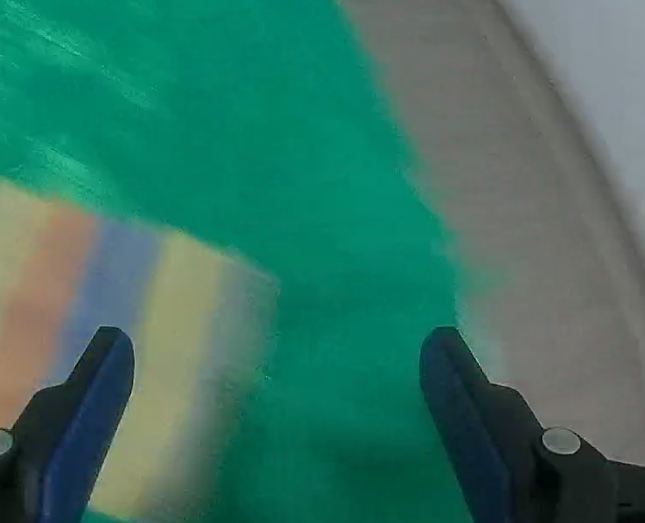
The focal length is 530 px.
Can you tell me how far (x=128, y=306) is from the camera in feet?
0.691

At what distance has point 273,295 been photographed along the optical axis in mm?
225

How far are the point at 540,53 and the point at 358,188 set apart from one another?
3.004 ft

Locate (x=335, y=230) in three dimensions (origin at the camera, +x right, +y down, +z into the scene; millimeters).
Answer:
(6, -14, 242)

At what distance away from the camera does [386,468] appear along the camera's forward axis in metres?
0.207

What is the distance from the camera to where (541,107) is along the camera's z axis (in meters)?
0.958

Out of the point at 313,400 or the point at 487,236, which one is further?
the point at 487,236

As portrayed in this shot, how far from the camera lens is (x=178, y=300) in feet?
0.711

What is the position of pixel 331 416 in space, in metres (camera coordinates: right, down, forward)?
(0.005, 0.063, 0.210)

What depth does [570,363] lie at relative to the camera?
0.778m

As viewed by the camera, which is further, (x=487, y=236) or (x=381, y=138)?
(x=487, y=236)

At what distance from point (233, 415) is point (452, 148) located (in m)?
0.782

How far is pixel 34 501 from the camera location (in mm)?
64

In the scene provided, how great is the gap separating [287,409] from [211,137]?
13.2 cm

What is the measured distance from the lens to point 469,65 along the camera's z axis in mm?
977

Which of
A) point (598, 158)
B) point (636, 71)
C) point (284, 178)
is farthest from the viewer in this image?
point (598, 158)

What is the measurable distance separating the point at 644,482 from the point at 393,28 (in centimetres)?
104.6

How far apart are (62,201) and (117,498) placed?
0.438 feet

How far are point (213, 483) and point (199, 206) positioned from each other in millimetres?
121

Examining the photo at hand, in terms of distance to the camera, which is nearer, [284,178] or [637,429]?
[284,178]

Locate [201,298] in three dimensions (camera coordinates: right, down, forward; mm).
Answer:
(-50, 16, 219)

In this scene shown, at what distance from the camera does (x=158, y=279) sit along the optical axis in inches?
8.57

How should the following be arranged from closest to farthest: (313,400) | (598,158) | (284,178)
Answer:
(313,400) < (284,178) < (598,158)
